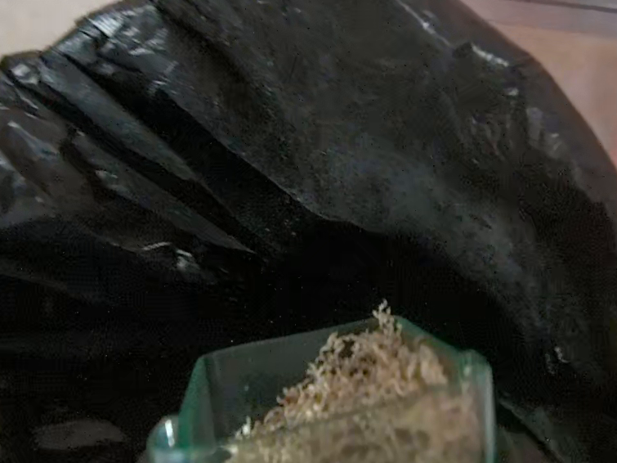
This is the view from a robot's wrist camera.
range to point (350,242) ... 32.2 centimeters
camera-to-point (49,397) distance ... 22.0 centimeters
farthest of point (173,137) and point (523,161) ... point (173,137)
